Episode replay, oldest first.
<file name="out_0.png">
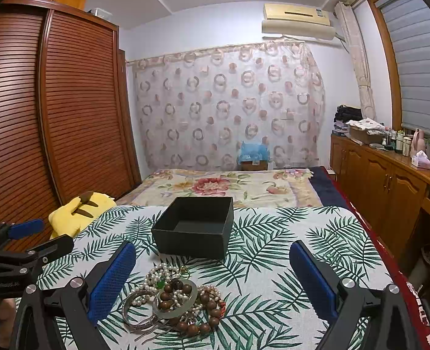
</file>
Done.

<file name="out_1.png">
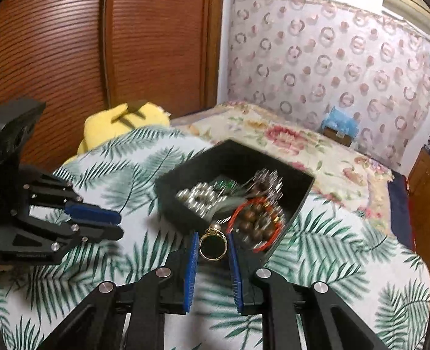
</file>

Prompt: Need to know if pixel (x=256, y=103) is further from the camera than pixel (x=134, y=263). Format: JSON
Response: {"estimate": true}

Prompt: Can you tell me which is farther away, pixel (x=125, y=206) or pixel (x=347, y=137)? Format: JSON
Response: {"estimate": "pixel (x=347, y=137)"}

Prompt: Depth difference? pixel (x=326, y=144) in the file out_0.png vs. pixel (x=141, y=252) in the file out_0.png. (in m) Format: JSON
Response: {"estimate_m": 1.66}

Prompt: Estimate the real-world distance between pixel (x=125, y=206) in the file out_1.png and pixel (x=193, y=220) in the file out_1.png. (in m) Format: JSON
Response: {"estimate_m": 0.12}

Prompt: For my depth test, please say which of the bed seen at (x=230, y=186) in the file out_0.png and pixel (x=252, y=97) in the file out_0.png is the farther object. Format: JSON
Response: {"estimate": "pixel (x=252, y=97) in the file out_0.png"}

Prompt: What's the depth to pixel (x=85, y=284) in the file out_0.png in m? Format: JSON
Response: {"estimate_m": 0.06}

